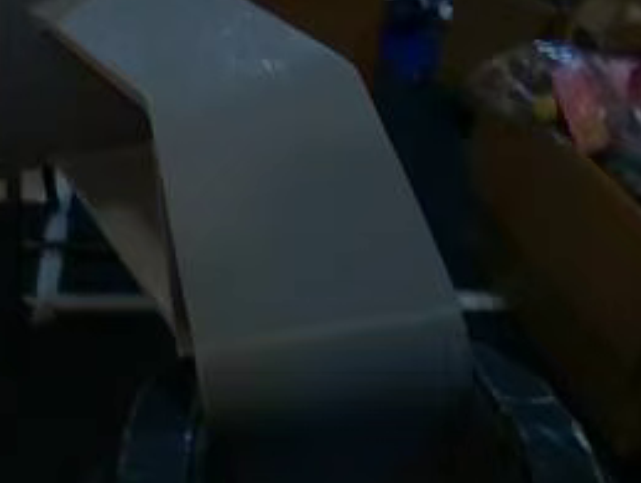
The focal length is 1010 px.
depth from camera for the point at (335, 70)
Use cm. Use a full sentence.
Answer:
The distance from the camera to the point at (335, 70) is 11.8 centimetres.
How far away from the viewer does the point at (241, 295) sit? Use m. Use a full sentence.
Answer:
The distance between the lens and the point at (241, 295) is 0.093 metres.
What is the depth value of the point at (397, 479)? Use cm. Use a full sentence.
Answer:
The camera sees the point at (397, 479) at a depth of 10.1 centimetres.
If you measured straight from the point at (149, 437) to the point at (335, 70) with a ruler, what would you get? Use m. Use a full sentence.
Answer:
Going straight from the point at (149, 437) to the point at (335, 70) covers 0.053 metres.
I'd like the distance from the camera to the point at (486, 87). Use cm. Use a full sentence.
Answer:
Looking through the camera, the point at (486, 87) is about 122.5 centimetres away.
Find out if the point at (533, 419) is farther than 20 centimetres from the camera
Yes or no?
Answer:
No
